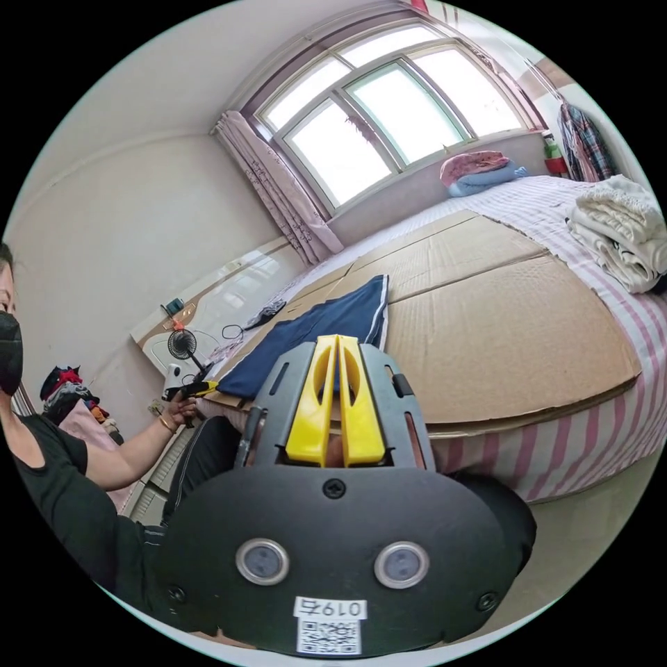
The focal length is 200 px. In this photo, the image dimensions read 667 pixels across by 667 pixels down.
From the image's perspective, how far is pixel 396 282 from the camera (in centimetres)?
60.5

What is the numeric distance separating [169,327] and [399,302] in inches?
84.00

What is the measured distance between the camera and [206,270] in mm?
2034

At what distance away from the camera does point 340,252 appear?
285.3 cm

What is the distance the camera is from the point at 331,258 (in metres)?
2.790

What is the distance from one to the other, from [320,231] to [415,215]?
58.06 inches

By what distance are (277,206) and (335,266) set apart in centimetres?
193.4

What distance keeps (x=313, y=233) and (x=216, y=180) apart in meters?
1.973

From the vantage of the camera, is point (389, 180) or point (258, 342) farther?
point (389, 180)

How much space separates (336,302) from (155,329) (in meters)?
1.945

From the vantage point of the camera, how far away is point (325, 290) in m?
1.192

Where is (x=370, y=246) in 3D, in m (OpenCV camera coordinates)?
(0.391, -0.888, 1.798)

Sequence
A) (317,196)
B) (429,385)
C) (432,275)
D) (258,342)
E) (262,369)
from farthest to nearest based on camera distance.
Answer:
(317,196) > (258,342) > (262,369) > (432,275) > (429,385)

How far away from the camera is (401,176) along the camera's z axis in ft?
6.895

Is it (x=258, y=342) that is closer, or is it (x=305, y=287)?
(x=258, y=342)

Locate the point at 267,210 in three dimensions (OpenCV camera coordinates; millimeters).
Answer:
(-1139, -2239, 2956)

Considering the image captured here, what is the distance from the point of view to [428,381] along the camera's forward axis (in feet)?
0.800

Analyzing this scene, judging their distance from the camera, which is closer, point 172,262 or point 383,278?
point 383,278

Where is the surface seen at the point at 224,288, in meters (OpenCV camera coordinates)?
(-1.282, -0.582, 2.116)

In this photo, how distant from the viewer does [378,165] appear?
7.569 ft

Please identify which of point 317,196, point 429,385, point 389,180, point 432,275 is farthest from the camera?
point 317,196

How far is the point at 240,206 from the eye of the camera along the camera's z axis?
257.5cm

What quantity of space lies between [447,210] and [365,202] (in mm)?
1607
